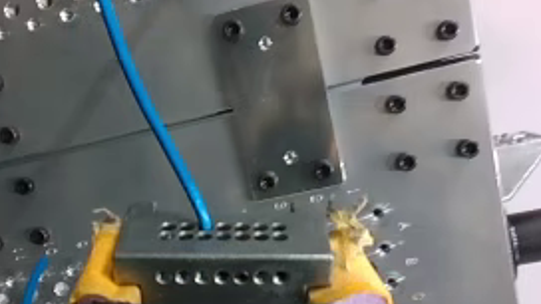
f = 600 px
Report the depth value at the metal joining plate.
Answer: 32.6 cm
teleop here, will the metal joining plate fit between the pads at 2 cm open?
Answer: no
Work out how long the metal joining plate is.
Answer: 10.3 cm
